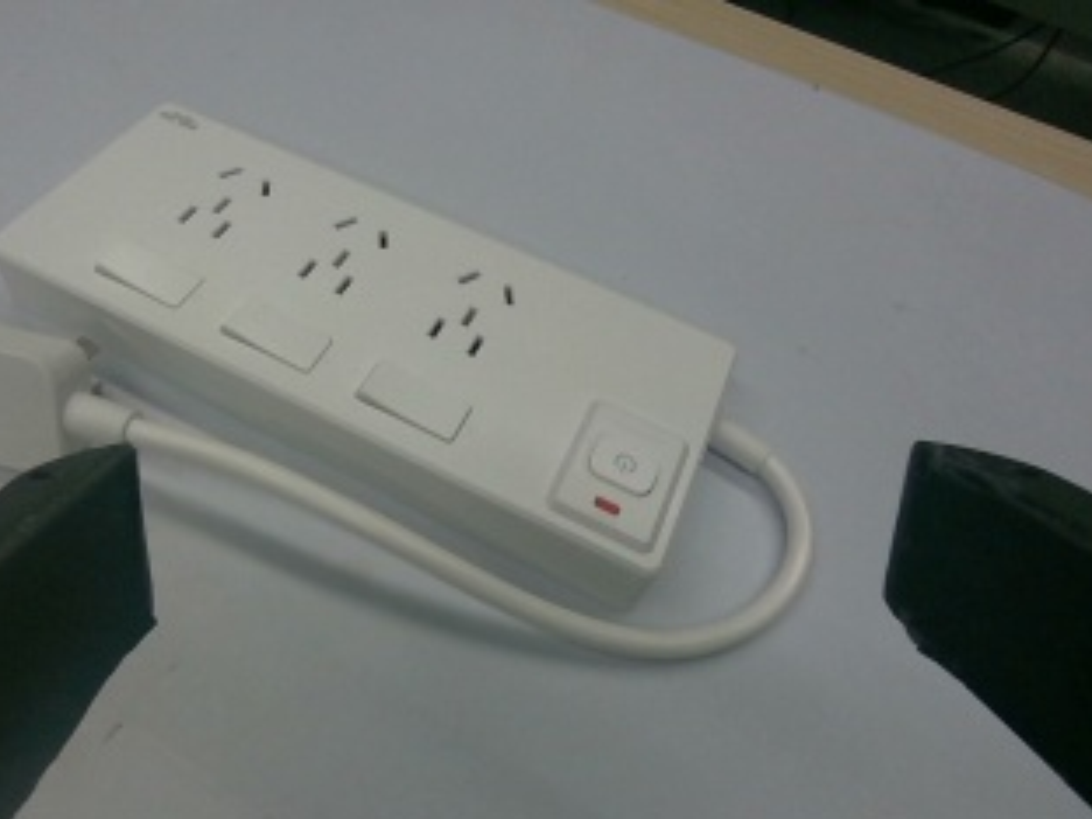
How long is the power strip please? (in cm)
=> 20.9
What distance is there between the plug at <8, 376> and the power strip at <442, 362>? (in cm)
=> 11.2
What's the distance from my viewpoint to the power strip? (in cm)
=> 21.6
